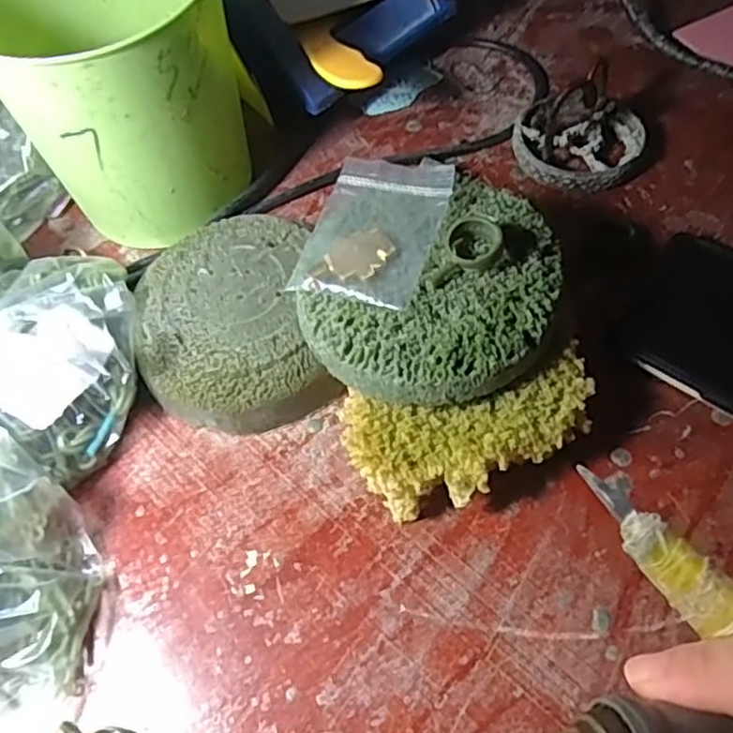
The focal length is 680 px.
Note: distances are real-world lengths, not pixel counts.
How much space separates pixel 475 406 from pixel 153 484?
143 millimetres

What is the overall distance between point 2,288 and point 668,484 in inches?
11.74

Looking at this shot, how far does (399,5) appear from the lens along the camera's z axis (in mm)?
395

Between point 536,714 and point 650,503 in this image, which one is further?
point 650,503

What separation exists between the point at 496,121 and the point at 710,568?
293mm

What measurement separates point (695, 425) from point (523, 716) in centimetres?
13.9

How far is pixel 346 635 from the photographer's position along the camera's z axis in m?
0.257

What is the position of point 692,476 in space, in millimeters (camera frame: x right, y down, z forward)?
(133, 45, 278)

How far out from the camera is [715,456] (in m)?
0.282

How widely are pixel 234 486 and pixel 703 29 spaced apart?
40.4 cm

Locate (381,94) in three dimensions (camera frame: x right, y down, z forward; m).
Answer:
(0.009, -0.166, 0.415)

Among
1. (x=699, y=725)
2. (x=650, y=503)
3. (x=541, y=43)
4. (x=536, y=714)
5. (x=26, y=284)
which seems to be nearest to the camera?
(x=699, y=725)

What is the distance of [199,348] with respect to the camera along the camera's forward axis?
28.9cm

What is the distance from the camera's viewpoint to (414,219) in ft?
0.920

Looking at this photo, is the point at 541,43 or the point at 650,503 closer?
the point at 650,503

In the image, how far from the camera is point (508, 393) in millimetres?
264

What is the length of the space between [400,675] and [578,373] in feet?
0.433

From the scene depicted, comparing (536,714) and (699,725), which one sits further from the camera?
(536,714)

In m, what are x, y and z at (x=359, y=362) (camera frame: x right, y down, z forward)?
(-0.003, -0.002, 0.254)

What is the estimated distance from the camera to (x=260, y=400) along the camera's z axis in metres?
0.287

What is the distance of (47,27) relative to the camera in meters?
0.340

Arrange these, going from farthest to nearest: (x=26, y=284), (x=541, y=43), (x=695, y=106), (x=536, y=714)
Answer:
(x=541, y=43) → (x=695, y=106) → (x=26, y=284) → (x=536, y=714)

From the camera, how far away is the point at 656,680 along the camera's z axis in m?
0.181
